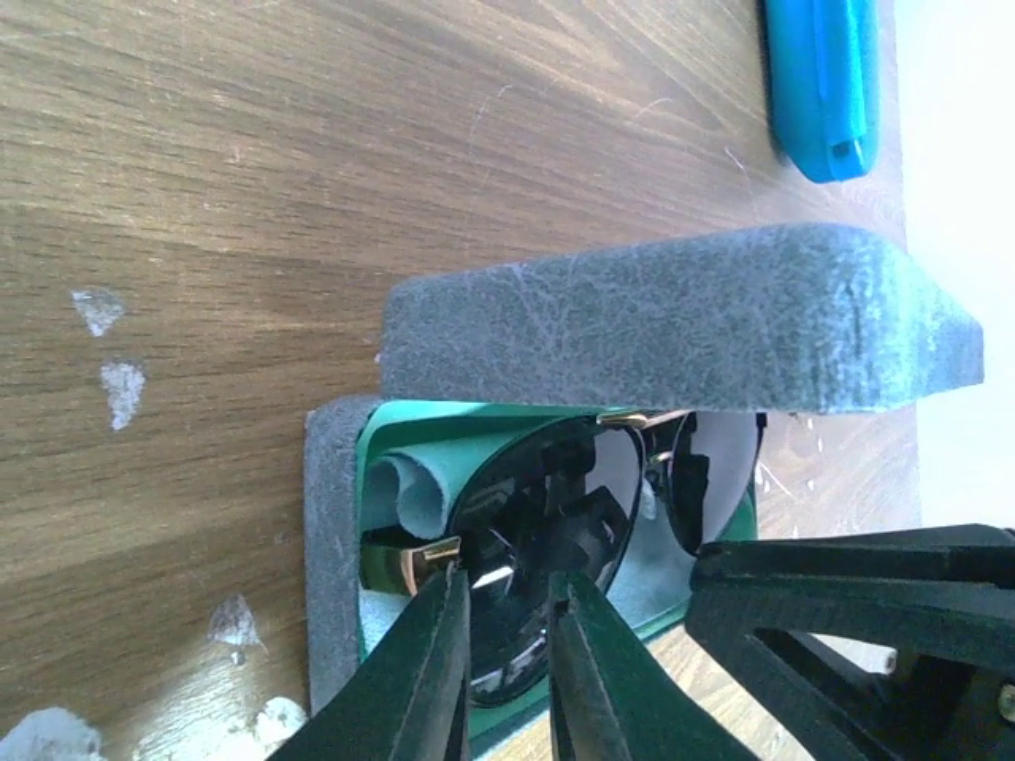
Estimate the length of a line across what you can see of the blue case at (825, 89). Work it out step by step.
Actual size: about 4.6 cm
Edges: (771, 91), (877, 89)
Apparent size = sqrt((877 - 771)^2 + (91 - 89)^2) = 106 px
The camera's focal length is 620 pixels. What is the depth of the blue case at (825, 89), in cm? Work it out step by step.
Distance = focal length * actual size / apparent size = 620 * 4.6 / 106 = 26.9 cm
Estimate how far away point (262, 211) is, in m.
0.10
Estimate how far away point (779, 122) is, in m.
0.28
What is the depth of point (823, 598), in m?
0.14
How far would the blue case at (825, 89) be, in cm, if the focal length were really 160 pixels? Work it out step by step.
Distance = focal length * actual size / apparent size = 160 * 4.6 / 106 = 6.9 cm
